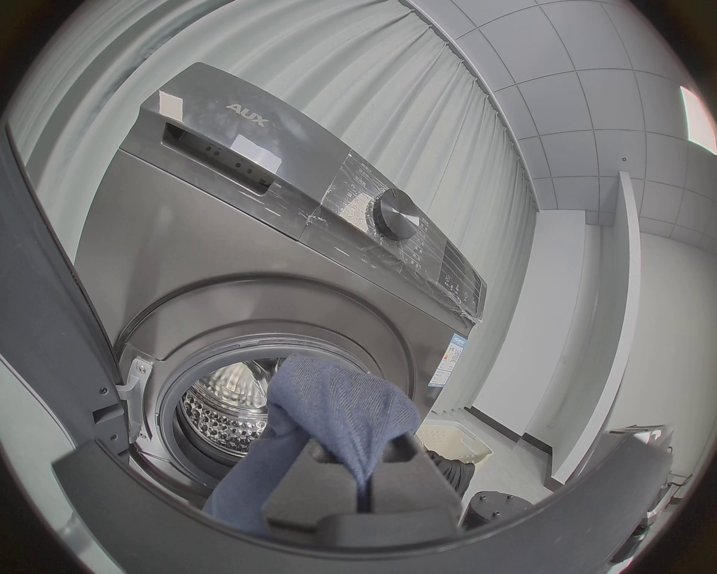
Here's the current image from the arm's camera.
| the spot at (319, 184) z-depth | 16.7 cm |
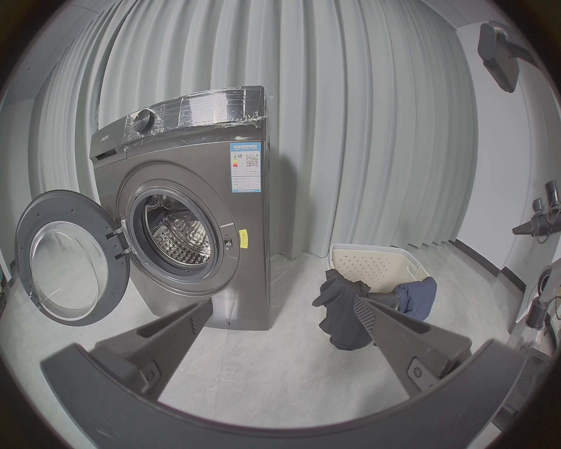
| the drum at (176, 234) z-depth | 66.0 cm |
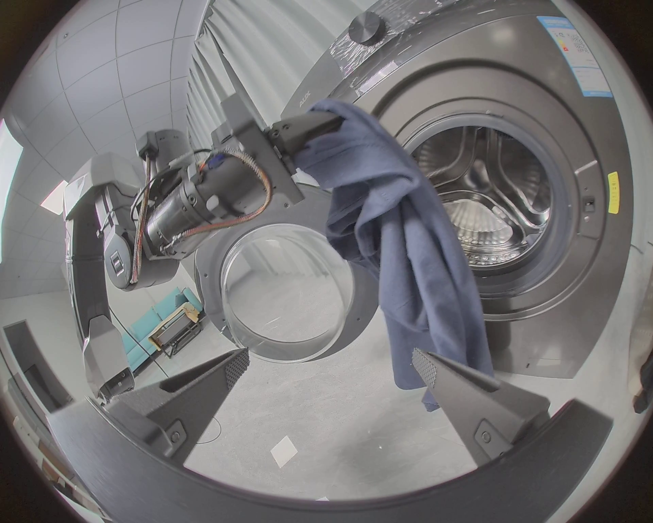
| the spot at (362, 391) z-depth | 52.3 cm |
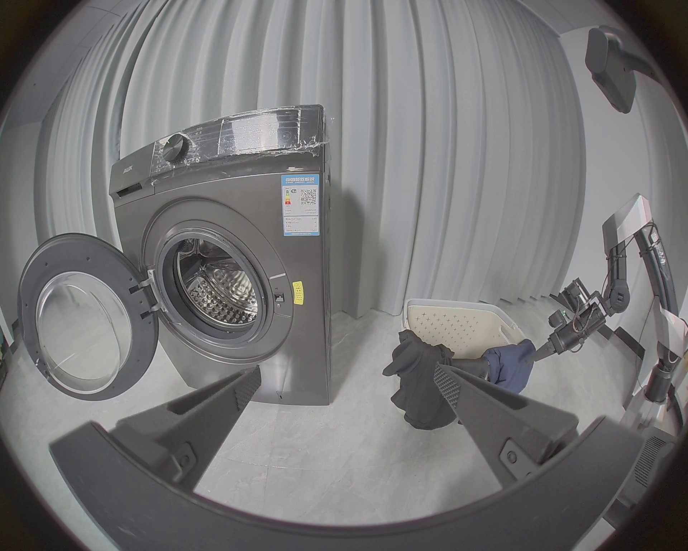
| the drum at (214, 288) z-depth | 66.2 cm |
